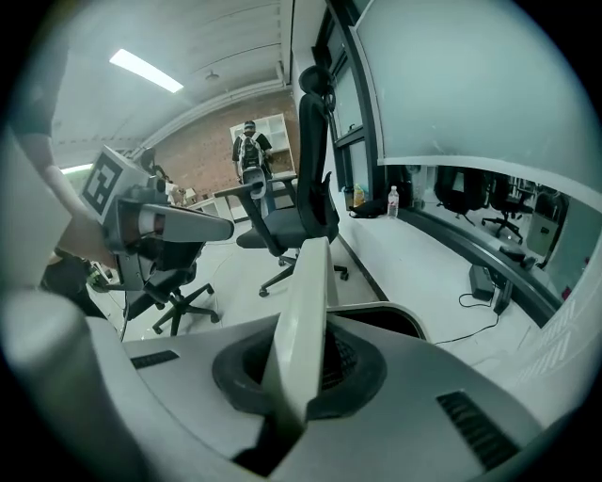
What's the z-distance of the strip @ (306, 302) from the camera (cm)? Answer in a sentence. From the viewpoint of this photo, the strip @ (306, 302) is 8.3 centimeters away.
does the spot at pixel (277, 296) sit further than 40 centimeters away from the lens Yes.
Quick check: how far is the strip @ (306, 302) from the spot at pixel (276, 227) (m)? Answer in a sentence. Measured point to point, the strip @ (306, 302) and the spot at pixel (276, 227) are 0.747 meters apart.
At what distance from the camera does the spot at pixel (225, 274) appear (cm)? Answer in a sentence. From where the picture was taken, the spot at pixel (225, 274) is about 139.4 centimeters away.
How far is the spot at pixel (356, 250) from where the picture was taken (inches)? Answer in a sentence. From where the picture was taken, the spot at pixel (356, 250) is about 43.8 inches away.
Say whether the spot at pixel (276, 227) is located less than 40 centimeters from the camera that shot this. No.
